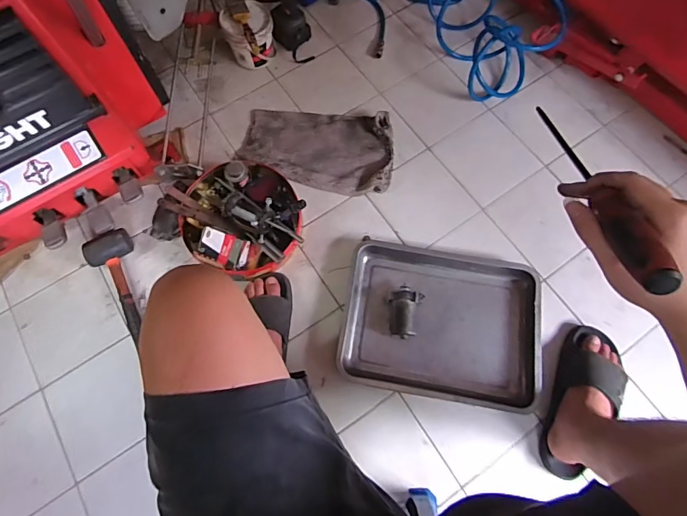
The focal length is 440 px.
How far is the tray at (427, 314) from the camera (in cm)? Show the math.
Edge pixels: (345, 315), (541, 350)
True size ≈ 41.0 cm
Apparent size = √((541 − 345)² + (350 − 315)²) = 199 px
Depth = focal length × true size / apparent size = 440 × 41.0 / 199 = 90.7 cm
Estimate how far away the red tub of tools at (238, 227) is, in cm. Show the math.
Edge pixels: (153, 219), (302, 219)
True size ≈ 32.1 cm
Apparent size = 302 − 153 = 149 px
Depth = focal length × true size / apparent size = 440 × 32.1 / 149 = 94.8 cm
